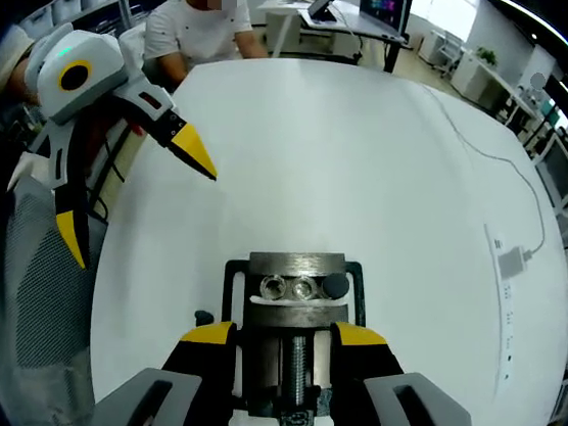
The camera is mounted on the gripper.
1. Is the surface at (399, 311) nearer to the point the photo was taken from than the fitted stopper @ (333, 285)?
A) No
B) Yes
A)
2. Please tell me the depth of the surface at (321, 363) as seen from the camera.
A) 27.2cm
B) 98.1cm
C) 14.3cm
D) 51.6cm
C)
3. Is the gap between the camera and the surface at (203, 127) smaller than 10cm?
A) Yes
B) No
B)
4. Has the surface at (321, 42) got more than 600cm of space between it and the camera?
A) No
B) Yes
A)
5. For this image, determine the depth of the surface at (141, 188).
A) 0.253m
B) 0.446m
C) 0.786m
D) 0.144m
A)
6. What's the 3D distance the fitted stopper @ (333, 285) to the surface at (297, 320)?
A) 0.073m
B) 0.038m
B)
